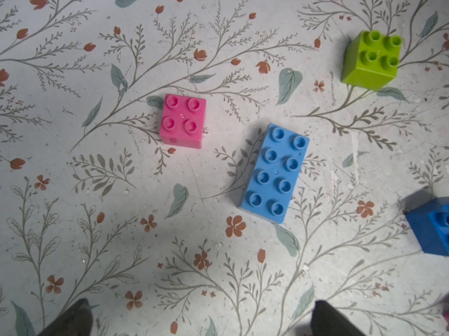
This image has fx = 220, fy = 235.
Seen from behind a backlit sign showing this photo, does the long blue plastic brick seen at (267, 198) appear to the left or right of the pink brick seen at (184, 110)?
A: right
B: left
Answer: B
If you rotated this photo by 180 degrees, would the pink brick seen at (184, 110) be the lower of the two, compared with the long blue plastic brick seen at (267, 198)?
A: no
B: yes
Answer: B
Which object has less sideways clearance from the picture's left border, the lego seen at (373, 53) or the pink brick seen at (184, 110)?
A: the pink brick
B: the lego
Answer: A
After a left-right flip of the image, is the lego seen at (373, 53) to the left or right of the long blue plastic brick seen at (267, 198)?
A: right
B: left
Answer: B
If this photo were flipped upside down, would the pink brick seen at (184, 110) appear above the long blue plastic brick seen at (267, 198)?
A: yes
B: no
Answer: B
